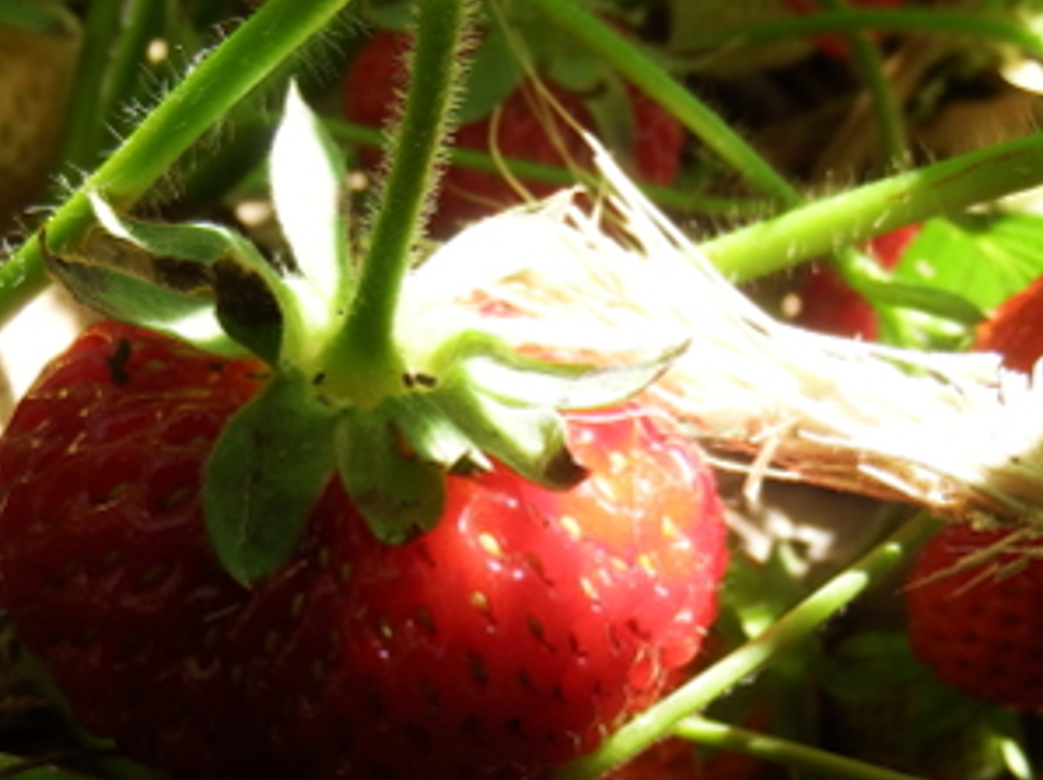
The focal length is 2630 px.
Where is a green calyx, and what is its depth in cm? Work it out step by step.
Location: (313, 337)
Edges: (89, 239), (572, 484)
Size in the image = sqrt((572 - 89)^2 + (484 - 239)^2) = 542 px
Actual size: about 2.7 cm
Depth = focal length * actual size / size in the image = 2630 * 2.7 / 542 = 13.1 cm
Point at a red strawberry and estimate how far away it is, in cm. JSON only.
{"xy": [348, 610], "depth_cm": 13.1}
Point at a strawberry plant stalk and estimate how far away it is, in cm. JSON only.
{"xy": [981, 176], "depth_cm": 14.7}
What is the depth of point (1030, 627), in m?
0.162
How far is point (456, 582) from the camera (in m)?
0.131
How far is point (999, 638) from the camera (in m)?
0.163
